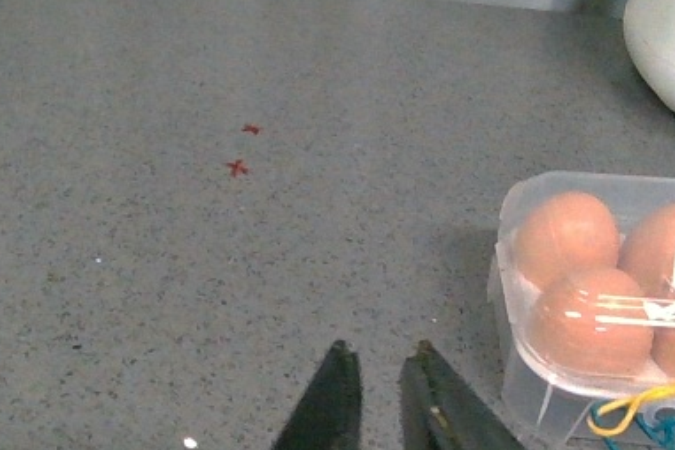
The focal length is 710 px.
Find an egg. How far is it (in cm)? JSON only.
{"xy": [569, 234], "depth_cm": 27.9}
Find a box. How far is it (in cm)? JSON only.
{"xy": [643, 287], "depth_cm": 26.1}
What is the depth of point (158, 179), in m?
0.392
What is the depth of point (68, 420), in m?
0.258
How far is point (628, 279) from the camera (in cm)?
25.3
